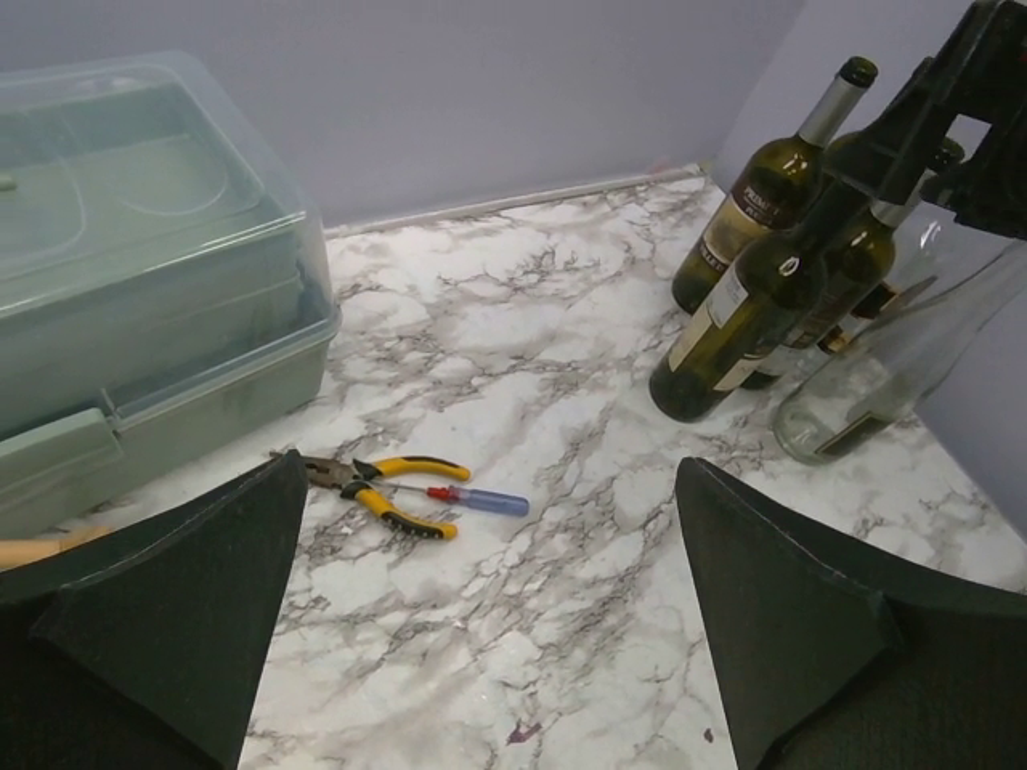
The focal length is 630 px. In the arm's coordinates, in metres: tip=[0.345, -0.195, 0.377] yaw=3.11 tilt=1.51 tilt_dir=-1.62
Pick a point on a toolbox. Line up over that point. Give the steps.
Toolbox: pixel (169, 316)
Where the gripper would land: (380, 719)
Offset right in the picture ~ -0.160 m
Offset up in the picture ~ 0.182 m
Picture right, in the arm's axes = (cos(yaw), sin(yaw)) = (cos(3.11), sin(3.11)) = (-1.000, 0.032)
Picture up, in the arm's axes = (-sin(yaw), cos(yaw)) = (-0.032, -1.000)
Move = offset right * picture right + offset up * picture up = -0.160 * (-1.000, 0.032) + 0.182 * (-0.032, -1.000) = (0.154, -0.187) m
New position = tip + move = (0.345, -0.195) + (0.154, -0.187) = (0.499, -0.382) m
Length of the move = sqrt(0.154**2 + (-0.187)**2) = 0.242 m
Lined up before the move (within 0.02 m)? 0.242 >= 0.02, so no
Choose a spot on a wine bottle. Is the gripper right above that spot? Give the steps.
Wine bottle: pixel (775, 281)
Where the gripper would land: (380, 719)
Offset right in the picture ~ 0.250 m
Offset up in the picture ~ 0.284 m
Picture right, in the arm's axes = (cos(yaw), sin(yaw)) = (cos(3.11), sin(3.11)) = (-1.000, 0.032)
Picture up, in the arm's axes = (-sin(yaw), cos(yaw)) = (-0.032, -1.000)
Move = offset right * picture right + offset up * picture up = 0.250 * (-1.000, 0.032) + 0.284 * (-0.032, -1.000) = (-0.259, -0.276) m
New position = tip + move = (0.345, -0.195) + (-0.259, -0.276) = (0.086, -0.471) m
Length of the move = sqrt((-0.259)**2 + (-0.276)**2) = 0.378 m
Lined up (within 0.02 m)? 0.378 >= 0.02, so no
